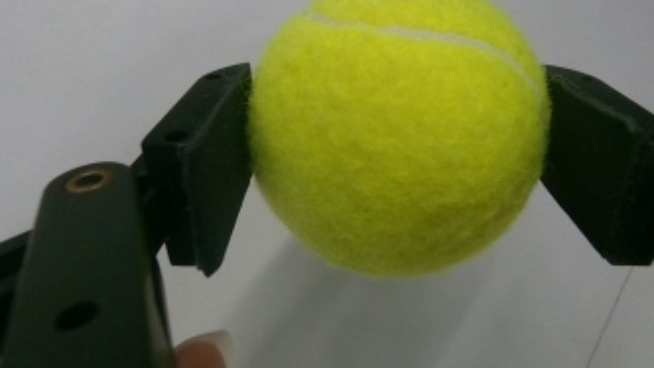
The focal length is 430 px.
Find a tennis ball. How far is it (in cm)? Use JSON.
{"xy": [398, 111], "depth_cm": 8.1}
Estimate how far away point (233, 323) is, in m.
0.14
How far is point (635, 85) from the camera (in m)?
0.21
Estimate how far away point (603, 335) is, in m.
0.16
